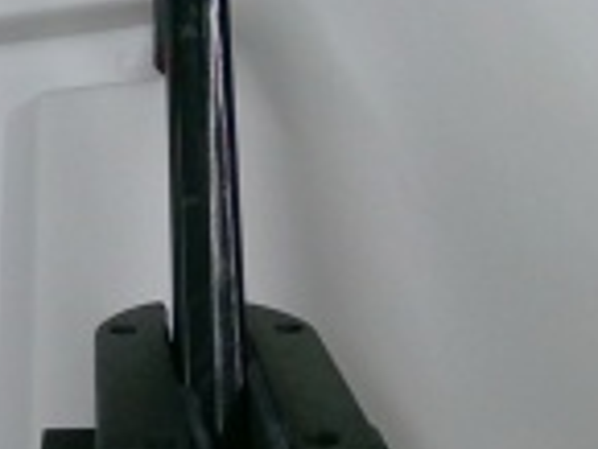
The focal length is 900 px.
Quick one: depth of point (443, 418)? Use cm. It's about 12.0 cm away.
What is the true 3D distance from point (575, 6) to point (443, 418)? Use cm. ~7.8 cm
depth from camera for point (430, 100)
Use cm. 15.5 cm, roughly.
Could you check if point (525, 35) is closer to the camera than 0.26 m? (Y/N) Y.
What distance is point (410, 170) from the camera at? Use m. Maybe 0.147 m.
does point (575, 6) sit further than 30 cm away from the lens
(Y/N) N.
